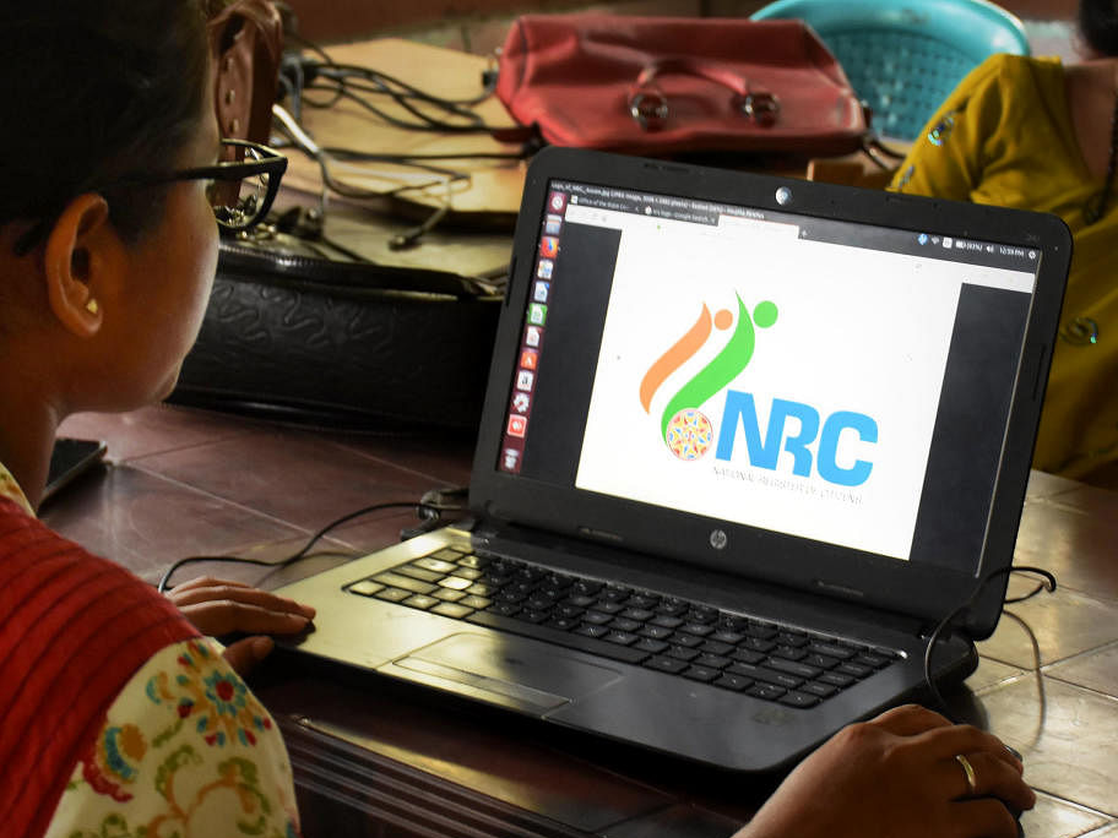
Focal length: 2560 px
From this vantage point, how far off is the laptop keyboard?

1.27 metres

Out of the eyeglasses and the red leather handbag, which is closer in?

the eyeglasses

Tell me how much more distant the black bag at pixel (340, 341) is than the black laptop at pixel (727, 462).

0.26 metres

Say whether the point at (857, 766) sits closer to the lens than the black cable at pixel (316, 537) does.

yes

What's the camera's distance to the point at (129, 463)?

1.55 metres

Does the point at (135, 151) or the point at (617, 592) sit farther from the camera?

the point at (617, 592)

